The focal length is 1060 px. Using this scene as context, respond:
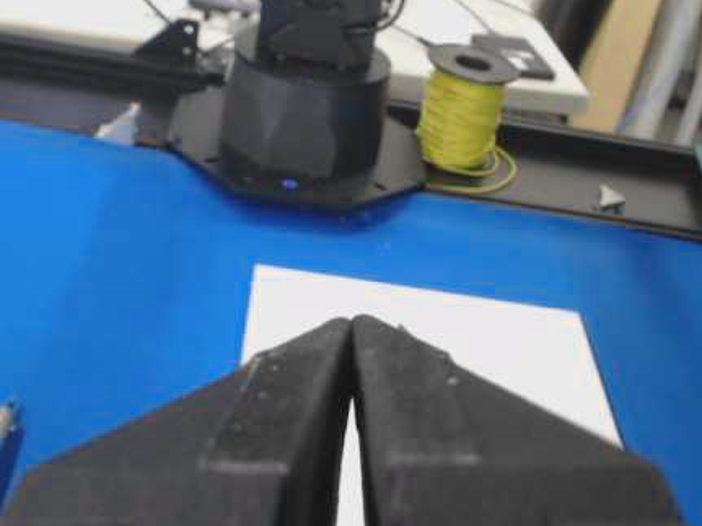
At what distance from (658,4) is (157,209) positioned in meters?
1.822

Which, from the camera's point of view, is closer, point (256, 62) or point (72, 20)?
point (256, 62)

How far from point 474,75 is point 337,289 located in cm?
23.5

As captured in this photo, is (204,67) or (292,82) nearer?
(292,82)

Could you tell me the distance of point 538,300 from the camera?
0.714 meters

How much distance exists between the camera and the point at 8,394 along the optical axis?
55.0cm

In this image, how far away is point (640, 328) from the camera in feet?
2.308

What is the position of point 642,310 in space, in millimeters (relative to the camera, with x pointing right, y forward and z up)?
(200, 725, -32)

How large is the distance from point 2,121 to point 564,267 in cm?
44.3

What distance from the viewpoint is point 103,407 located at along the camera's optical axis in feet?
1.811

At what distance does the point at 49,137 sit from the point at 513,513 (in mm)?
777

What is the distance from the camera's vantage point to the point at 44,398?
552 mm

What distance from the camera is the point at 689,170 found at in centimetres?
94.9

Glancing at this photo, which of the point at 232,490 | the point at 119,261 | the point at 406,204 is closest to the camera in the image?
the point at 232,490

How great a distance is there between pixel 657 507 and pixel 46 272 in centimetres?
60.8

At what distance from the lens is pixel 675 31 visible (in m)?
2.356

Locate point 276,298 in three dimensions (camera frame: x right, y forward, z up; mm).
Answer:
(-47, 664, -23)

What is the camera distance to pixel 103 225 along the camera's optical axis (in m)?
0.711

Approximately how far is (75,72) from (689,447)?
61.0 centimetres

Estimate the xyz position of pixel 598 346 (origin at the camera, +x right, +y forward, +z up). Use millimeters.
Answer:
(159, 677, -53)

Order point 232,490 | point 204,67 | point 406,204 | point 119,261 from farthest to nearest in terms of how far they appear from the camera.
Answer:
point 204,67 → point 406,204 → point 119,261 → point 232,490

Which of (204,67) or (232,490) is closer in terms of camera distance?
(232,490)

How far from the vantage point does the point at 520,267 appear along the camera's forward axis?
749 mm
